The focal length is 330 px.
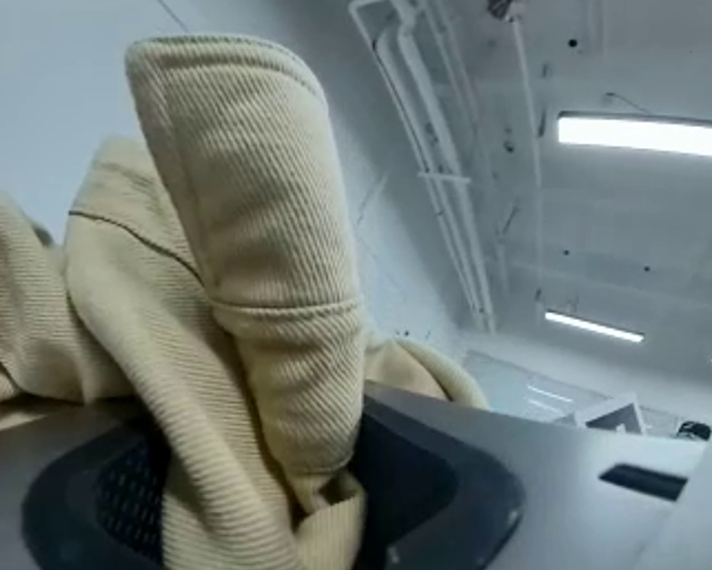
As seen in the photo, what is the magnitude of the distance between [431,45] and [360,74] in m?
0.557

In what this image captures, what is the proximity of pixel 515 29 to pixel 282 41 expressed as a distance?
3.993 ft

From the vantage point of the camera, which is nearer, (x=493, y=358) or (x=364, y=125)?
(x=364, y=125)

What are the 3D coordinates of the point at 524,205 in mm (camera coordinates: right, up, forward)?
(1922, 826, 3695)

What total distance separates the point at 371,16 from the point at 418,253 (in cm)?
239.3

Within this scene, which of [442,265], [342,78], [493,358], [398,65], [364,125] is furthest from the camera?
[493,358]

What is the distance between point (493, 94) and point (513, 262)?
9.290ft

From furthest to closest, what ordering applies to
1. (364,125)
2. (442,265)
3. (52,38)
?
1. (442,265)
2. (364,125)
3. (52,38)

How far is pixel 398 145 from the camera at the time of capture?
271.2cm

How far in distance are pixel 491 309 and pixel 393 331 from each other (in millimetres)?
1642

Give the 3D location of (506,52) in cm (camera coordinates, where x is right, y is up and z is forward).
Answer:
(118.6, 159.4, 206.7)

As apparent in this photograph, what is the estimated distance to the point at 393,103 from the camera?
8.219 feet

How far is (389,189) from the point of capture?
2760 mm

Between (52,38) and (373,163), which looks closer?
(52,38)

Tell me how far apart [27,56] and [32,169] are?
418mm

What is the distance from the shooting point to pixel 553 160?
2886 millimetres

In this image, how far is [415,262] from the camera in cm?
357.3

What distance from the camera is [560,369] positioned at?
4505mm

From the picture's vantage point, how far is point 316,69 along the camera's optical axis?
1.752 meters

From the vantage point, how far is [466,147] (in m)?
2.900

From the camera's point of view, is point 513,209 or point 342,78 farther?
point 513,209

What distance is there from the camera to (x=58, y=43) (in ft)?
2.206

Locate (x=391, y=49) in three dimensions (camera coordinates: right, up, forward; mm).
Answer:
(254, 1248, 1574)
